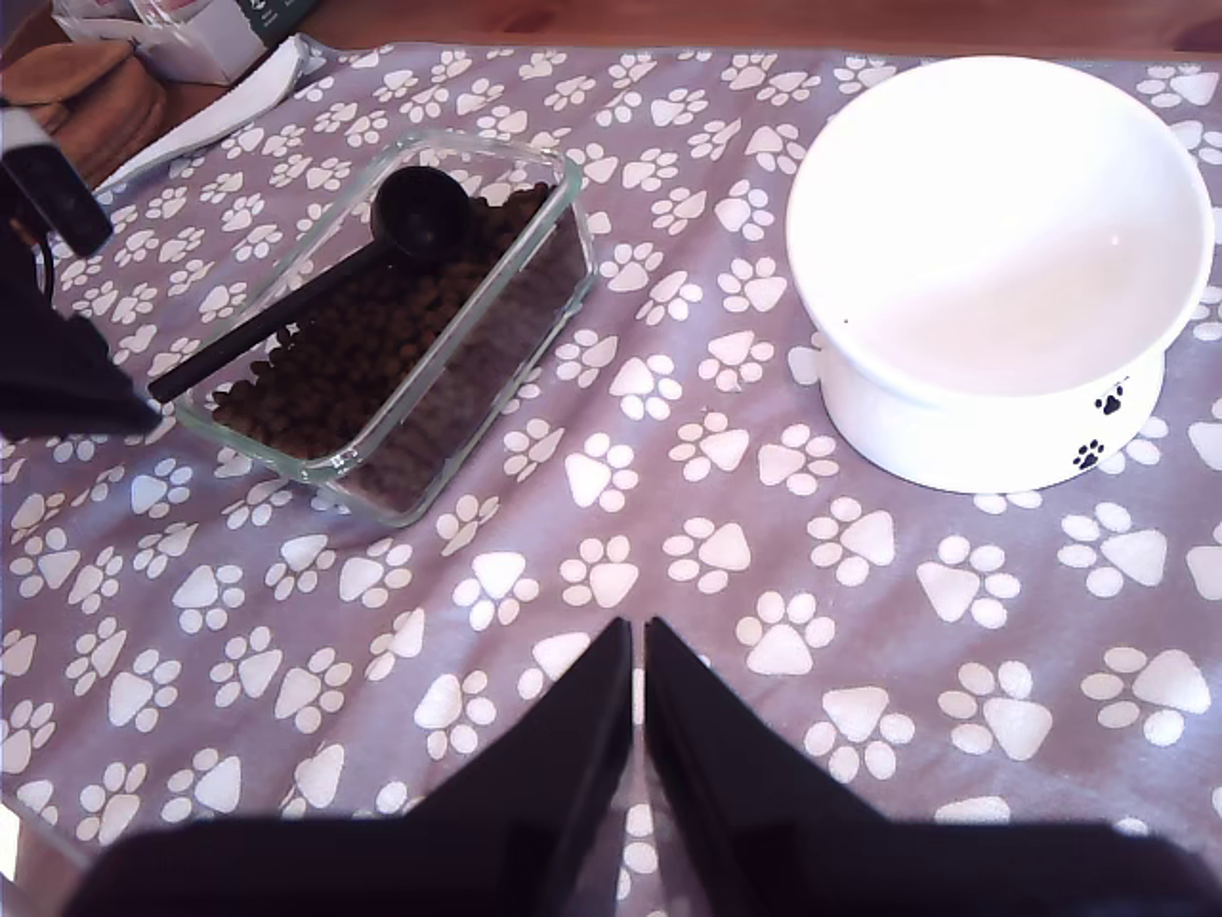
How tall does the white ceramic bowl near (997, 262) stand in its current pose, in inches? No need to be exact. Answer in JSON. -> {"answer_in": 3}
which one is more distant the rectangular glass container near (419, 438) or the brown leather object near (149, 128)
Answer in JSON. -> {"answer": "brown leather object"}
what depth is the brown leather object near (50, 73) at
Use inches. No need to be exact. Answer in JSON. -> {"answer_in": 27}
